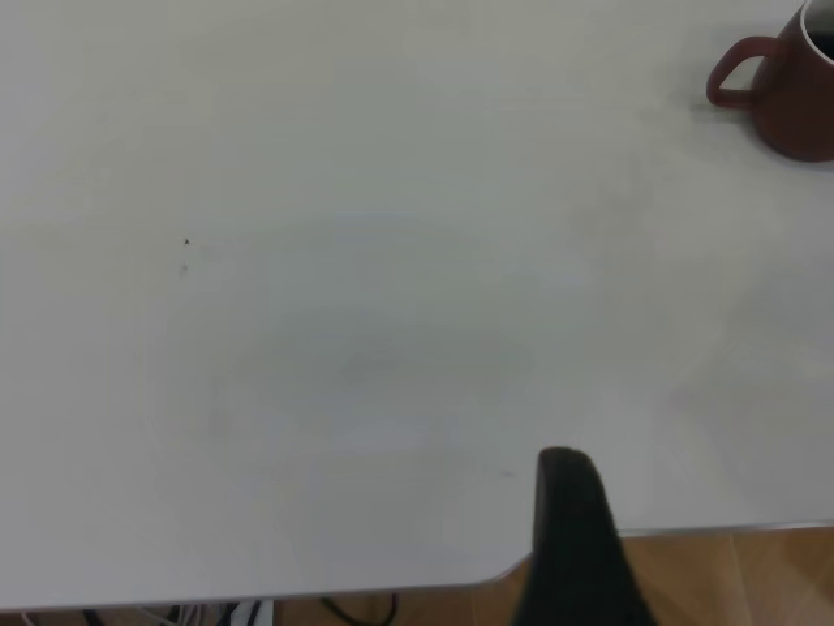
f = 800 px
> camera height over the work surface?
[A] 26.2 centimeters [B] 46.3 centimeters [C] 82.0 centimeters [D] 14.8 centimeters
[B]
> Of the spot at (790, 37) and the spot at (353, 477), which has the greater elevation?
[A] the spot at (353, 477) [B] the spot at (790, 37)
[B]
